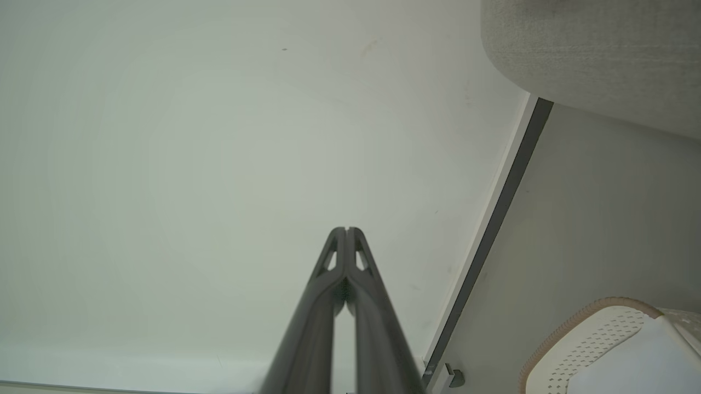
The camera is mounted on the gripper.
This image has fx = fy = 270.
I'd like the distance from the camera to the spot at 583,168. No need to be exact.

51 centimetres

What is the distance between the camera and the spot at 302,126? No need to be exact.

58 centimetres

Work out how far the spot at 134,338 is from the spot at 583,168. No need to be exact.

137 centimetres

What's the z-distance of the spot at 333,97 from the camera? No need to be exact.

56 centimetres

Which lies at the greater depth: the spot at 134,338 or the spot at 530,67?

the spot at 134,338

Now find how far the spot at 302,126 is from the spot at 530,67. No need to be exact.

44 centimetres

